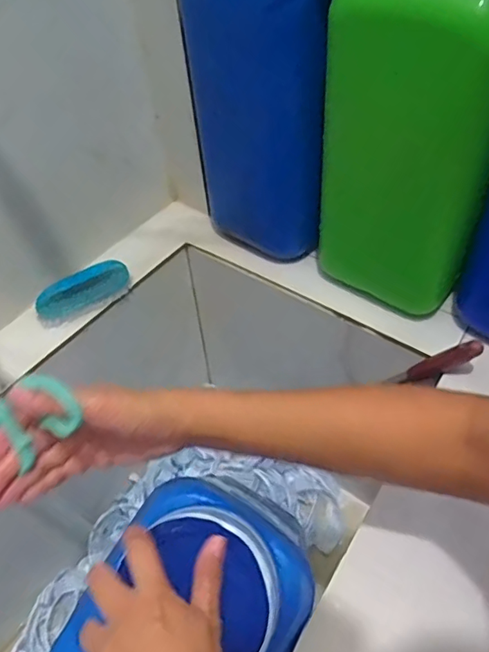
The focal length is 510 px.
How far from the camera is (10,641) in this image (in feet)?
2.693

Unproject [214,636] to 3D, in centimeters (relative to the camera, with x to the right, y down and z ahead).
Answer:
(-1.9, 19.9, 35.3)

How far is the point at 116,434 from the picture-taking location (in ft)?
1.204

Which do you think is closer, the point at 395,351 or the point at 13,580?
the point at 395,351

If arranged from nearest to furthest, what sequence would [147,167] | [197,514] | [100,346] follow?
1. [197,514]
2. [147,167]
3. [100,346]

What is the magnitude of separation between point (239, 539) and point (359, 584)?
5.72 inches

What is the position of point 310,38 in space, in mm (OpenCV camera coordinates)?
(62, -269, 458)

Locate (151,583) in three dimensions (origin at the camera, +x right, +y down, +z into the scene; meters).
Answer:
(-0.062, 0.171, 0.363)

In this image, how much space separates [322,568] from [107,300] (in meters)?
0.557

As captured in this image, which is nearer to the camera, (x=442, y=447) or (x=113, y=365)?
(x=442, y=447)

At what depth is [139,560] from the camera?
37.4cm

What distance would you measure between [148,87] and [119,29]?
78 mm

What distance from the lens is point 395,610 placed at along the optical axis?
0.456 metres

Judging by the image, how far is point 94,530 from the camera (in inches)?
34.26

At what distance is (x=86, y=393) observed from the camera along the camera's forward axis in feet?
1.168

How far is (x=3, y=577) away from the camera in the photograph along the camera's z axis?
82.9 centimetres

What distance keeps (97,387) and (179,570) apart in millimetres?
163

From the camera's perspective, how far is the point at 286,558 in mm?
430

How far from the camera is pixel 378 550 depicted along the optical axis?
1.579 ft

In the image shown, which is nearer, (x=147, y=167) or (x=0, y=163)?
(x=0, y=163)

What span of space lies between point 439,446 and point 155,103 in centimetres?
58.7

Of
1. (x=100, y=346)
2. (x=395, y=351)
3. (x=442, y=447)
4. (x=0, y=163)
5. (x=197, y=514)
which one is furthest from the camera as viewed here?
(x=100, y=346)

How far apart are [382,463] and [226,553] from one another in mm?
132
